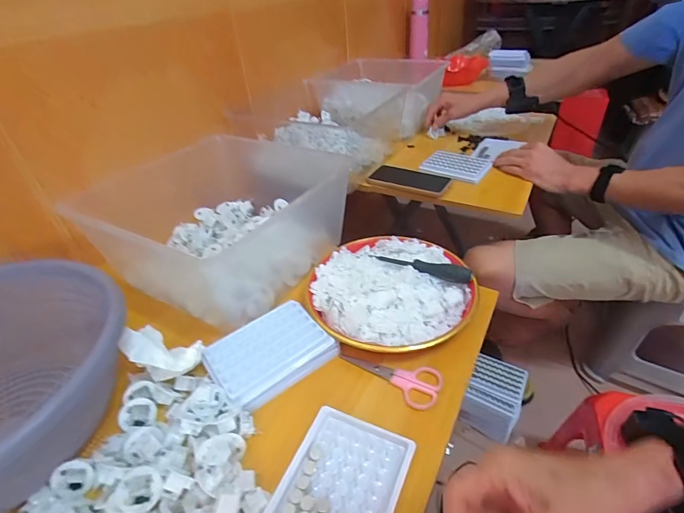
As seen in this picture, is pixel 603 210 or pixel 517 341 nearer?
pixel 603 210

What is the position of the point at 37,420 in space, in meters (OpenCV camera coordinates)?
(-0.237, 0.128, 0.299)

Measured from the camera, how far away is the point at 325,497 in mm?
317

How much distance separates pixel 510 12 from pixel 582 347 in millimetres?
1743

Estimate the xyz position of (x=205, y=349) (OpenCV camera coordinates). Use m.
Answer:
(-0.155, 0.106, 0.433)

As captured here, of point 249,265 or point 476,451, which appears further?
point 476,451

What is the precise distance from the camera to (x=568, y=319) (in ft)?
3.381

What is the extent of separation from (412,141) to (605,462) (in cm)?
82.3

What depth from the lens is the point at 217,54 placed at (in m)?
0.810

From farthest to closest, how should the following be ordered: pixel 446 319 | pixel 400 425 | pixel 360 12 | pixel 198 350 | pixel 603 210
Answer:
pixel 360 12 > pixel 603 210 > pixel 446 319 > pixel 198 350 > pixel 400 425

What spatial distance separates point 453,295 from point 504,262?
300 mm

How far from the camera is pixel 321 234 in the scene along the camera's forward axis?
24.28 inches

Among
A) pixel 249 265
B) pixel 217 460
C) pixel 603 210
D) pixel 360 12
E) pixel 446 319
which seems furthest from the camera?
pixel 360 12

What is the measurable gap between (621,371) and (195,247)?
38.66 inches

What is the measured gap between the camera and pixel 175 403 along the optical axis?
0.395 m

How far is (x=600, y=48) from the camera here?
81.1 cm

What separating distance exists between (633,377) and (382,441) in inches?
32.81

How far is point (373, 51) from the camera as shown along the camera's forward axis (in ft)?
4.778

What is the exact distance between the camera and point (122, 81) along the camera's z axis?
65.0cm

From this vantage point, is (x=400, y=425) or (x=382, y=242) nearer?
(x=400, y=425)

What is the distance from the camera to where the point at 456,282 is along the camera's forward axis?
493 millimetres

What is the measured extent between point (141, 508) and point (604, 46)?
110.2cm

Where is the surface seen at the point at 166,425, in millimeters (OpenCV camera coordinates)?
(-178, 172, 389)
